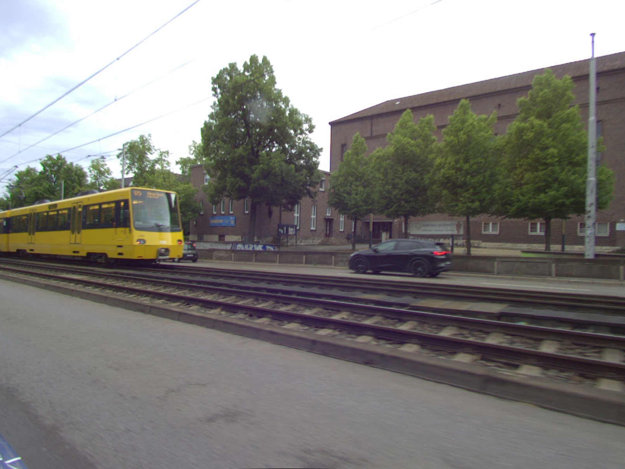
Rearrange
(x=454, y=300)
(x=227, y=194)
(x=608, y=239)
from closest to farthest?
(x=454, y=300)
(x=227, y=194)
(x=608, y=239)

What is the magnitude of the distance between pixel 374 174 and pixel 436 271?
16.2 m

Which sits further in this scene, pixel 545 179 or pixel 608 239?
pixel 608 239

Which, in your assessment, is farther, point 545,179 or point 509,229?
point 509,229

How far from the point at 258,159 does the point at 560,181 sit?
20722 millimetres

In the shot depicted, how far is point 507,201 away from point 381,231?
26.8 metres

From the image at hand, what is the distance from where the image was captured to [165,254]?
1552cm

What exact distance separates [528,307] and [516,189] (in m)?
19.6

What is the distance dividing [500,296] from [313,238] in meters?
34.8

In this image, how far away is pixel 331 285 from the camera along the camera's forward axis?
11.9 m

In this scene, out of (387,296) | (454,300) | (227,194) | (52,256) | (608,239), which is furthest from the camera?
(608,239)

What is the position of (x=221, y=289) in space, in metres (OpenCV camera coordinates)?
(-2.61, 1.52, 11.00)

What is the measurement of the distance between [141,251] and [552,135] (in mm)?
23900

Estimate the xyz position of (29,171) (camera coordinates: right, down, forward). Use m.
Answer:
(-54.26, -11.76, 71.50)

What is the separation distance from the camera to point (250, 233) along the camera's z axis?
3254 centimetres

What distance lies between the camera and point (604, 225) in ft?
125

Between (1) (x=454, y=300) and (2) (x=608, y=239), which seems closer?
(1) (x=454, y=300)

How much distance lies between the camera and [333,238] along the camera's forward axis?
1853 inches

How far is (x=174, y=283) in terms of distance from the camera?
12357mm

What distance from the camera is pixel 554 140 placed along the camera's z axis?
2450cm

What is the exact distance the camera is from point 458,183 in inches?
1036

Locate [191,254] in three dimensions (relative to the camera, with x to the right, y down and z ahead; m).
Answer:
(-5.24, 0.85, 16.57)

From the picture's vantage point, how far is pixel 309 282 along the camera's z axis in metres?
12.5
